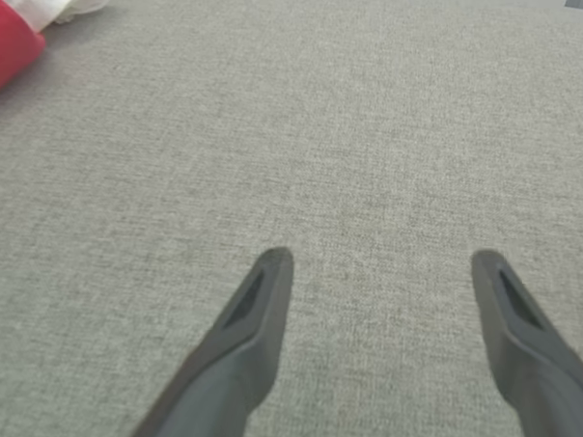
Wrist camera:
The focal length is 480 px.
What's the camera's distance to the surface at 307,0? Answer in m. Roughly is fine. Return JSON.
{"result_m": 0.32}
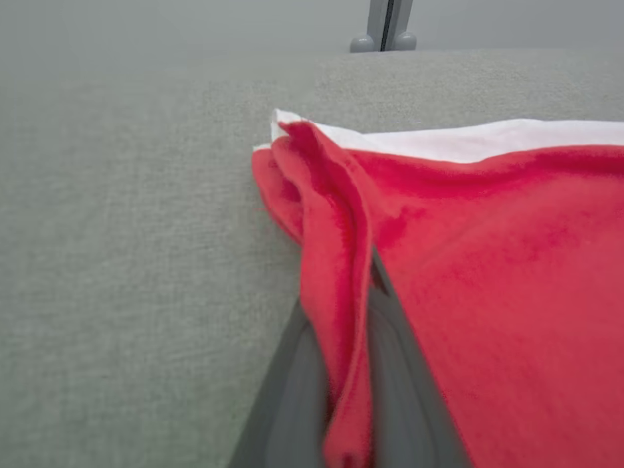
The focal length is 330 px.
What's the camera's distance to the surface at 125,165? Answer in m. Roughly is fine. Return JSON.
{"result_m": 0.18}
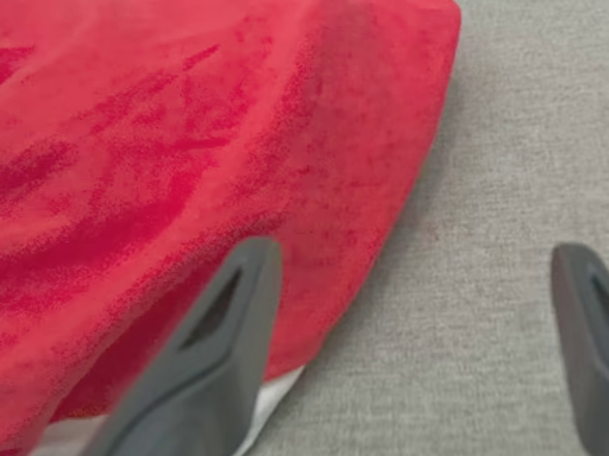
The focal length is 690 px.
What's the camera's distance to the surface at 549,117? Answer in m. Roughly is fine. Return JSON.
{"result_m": 0.21}
